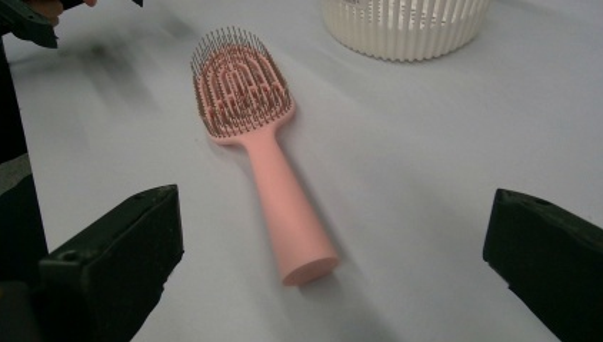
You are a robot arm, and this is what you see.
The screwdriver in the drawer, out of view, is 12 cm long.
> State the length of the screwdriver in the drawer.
12 cm
> The spot at (x=226, y=26) vs the spot at (x=509, y=186), which is nearer the lens?
the spot at (x=509, y=186)
> whether the spot at (x=403, y=196) is farther from the viewer than the basket at (x=406, y=25)
(Y/N)
N
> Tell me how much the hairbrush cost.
Can't tell from the photo.
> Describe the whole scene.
A pink hairbrush with a thick handle lies on a pale surface, between two dark gripper jaws. Behind it is the lower part of a white, slotted container. At the top left, part of a hand and some dark objects are partly in view.
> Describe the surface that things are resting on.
It is a smooth, plain, whitish-grey surface, like a tabletop.
